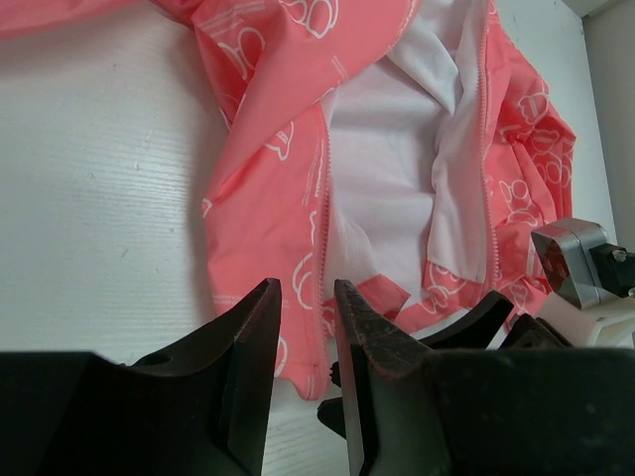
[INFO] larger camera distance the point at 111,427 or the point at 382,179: The point at 382,179
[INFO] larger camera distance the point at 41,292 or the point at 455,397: The point at 41,292
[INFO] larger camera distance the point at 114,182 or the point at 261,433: The point at 114,182
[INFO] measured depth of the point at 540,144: 44 centimeters
